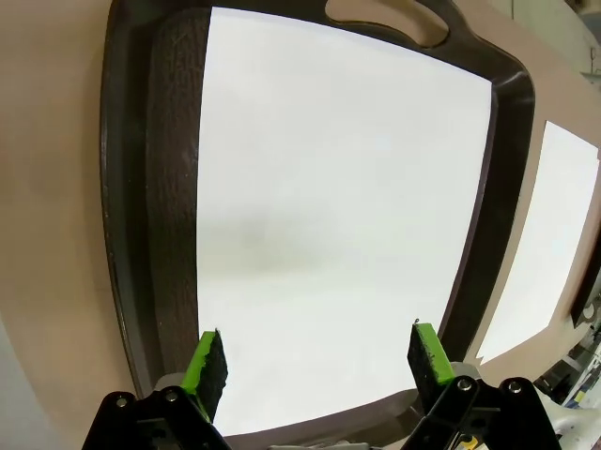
far object the spot at pixel 316,291 vs the spot at pixel 350,70 ... spot at pixel 316,291
3D dist the spot at pixel 502,123 to the spot at pixel 200,83 (cm) ... 23.2
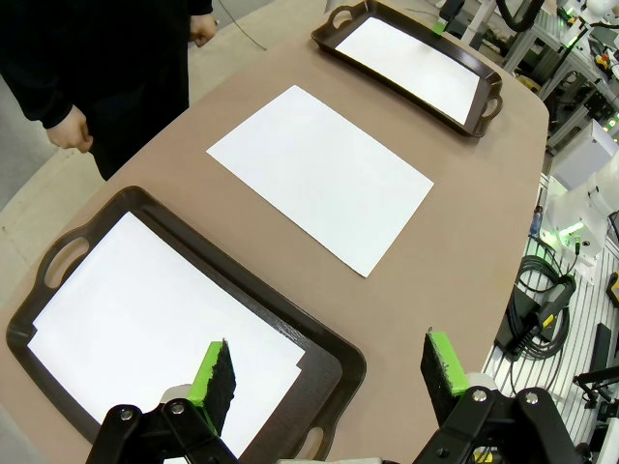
far object the spot at pixel 48,330 vs the spot at pixel 591,260 ... spot at pixel 591,260
3D dist the spot at pixel 352,116 to the spot at pixel 275,443 (cm) ... 51.2
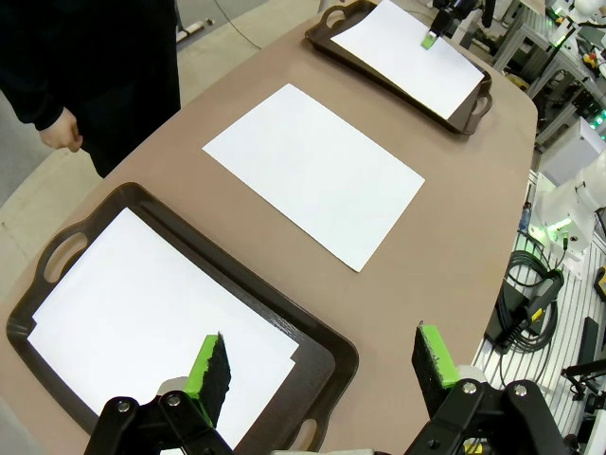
far object the spot at pixel 528,392 vs the spot at pixel 173,373 ... spot at pixel 173,373
3D dist the spot at pixel 55,315 to the spot at pixel 524,72 (cm) ... 298.0
